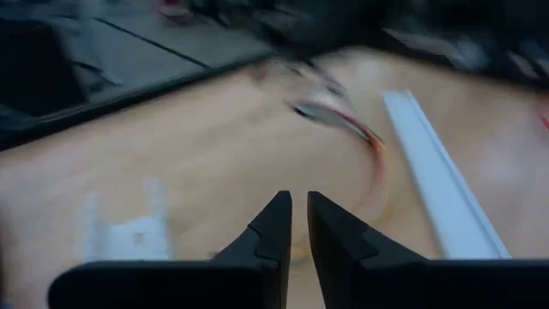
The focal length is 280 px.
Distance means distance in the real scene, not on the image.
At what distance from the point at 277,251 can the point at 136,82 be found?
2.531 metres

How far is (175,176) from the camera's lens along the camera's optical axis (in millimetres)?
303

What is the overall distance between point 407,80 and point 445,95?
3.29 inches

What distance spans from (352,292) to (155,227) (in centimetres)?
22.6

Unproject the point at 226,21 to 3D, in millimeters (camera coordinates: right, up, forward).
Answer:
(-665, 1813, 3712)

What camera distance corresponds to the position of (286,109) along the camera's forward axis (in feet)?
1.446

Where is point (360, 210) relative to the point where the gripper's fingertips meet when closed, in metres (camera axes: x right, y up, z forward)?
(0.074, -0.035, 0.169)

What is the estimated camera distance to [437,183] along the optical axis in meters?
0.317

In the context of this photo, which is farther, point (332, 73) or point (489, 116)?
point (332, 73)

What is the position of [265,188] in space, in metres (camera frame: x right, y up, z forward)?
(-0.012, -0.033, 0.296)

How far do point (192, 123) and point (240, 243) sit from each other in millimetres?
352

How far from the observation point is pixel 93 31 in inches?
131.36

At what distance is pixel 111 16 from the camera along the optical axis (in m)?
3.910

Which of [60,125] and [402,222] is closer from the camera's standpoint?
[402,222]

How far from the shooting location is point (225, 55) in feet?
9.322

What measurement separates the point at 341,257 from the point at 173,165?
11.14 inches

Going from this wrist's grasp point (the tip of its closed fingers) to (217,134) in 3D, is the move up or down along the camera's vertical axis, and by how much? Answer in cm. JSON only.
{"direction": "up", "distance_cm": 4.9}

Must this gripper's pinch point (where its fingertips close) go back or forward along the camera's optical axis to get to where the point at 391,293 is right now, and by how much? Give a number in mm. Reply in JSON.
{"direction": "back", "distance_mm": 63}

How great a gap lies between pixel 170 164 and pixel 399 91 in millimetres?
427

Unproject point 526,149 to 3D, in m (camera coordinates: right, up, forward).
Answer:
(0.347, 0.010, 0.382)

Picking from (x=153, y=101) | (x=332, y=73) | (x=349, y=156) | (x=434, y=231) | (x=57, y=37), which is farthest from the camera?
(x=57, y=37)

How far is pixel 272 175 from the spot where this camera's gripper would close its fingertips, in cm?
20.4

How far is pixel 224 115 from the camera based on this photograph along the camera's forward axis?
1.365 ft

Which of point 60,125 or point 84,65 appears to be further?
point 84,65

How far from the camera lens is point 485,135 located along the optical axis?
40.8cm

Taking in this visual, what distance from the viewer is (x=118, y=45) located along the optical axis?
299.5 cm

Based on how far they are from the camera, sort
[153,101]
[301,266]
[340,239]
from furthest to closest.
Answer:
[153,101], [301,266], [340,239]
